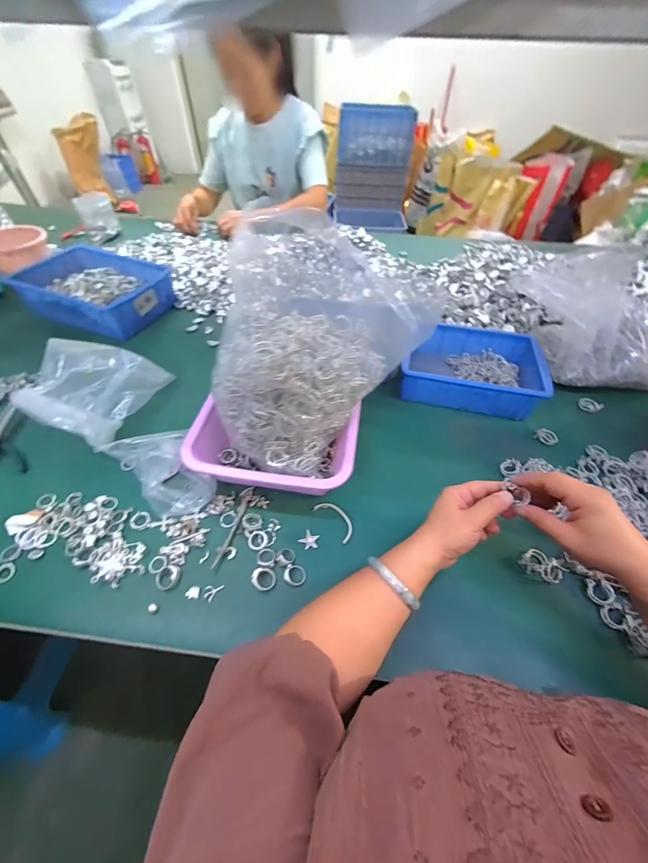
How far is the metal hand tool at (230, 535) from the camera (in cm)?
43.2
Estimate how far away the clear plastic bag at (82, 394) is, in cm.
52.5
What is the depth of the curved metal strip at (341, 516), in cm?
44.6
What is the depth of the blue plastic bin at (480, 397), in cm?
61.6
